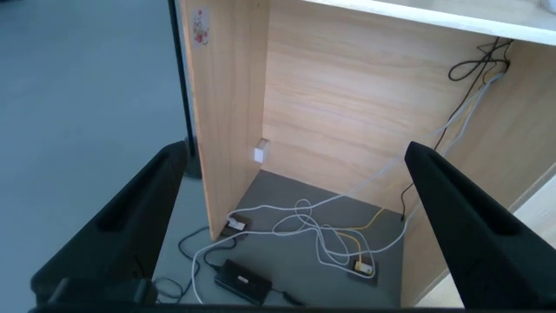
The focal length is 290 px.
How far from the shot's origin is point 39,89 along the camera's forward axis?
2009 millimetres

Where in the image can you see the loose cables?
(321, 235)

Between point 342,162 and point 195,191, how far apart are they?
71.9 cm

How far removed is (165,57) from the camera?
7.751 ft

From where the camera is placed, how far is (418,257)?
3.564ft

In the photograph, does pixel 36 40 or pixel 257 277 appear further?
pixel 36 40

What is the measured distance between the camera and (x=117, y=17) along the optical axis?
2855 mm

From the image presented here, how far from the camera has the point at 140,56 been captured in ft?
7.737

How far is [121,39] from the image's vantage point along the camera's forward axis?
2.564 m

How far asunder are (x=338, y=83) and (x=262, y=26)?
0.347 m

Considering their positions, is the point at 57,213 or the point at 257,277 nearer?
the point at 257,277

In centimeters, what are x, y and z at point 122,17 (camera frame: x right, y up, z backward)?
(-156.6, 142.0, -285.6)

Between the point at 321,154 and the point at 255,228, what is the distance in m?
0.455

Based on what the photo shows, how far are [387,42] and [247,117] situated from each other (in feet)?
1.851

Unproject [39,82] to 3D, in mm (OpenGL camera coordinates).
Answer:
(-1744, 567, -2078)

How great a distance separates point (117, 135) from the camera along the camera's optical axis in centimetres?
171.8

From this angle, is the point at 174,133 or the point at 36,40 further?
the point at 36,40

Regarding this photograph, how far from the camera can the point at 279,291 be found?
44.37 inches
